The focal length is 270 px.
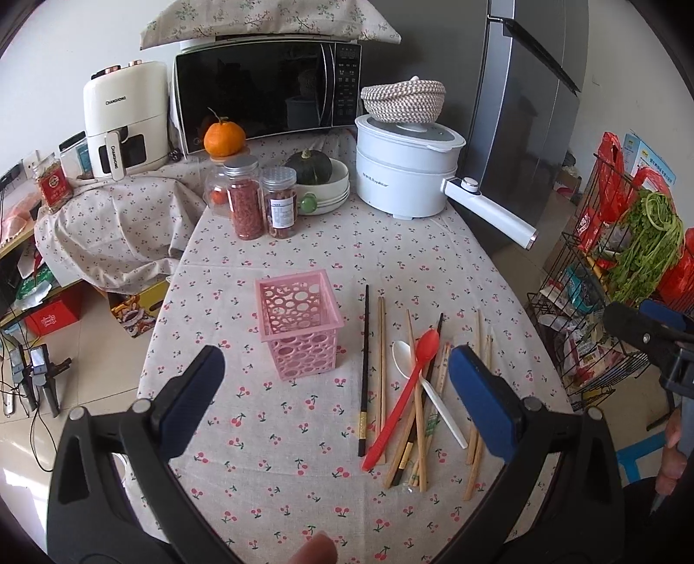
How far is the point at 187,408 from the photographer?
0.237ft

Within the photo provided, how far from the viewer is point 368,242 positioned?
19.06 inches

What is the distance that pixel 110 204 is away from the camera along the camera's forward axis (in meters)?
0.452

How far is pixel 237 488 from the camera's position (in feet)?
0.631

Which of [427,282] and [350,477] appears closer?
[350,477]

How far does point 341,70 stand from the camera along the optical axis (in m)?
0.520

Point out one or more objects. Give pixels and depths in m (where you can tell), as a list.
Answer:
- white electric pot (404, 169): 0.455 m
- red spoon (401, 397): 0.267 m
- white spoon (442, 411): 0.257 m
- pink perforated holder (299, 323)
- cherry-print tablecloth (304, 469): 0.218 m
- black chopstick (365, 369): 0.305 m

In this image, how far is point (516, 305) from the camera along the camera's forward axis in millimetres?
380

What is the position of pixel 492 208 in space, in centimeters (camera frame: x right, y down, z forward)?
(28.4, -11.7, 41.3)

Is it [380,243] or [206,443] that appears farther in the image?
[380,243]

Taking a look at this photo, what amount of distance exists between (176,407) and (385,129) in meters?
0.526

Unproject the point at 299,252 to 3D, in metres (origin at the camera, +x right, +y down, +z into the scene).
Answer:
(-0.062, -0.035, 0.457)

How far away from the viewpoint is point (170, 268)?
2.042 ft

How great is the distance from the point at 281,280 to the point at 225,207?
0.323 metres

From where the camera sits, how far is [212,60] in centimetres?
37.8

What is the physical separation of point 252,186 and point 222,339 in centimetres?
24.4

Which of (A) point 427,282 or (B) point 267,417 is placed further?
(A) point 427,282

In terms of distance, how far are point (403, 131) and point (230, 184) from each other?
337mm
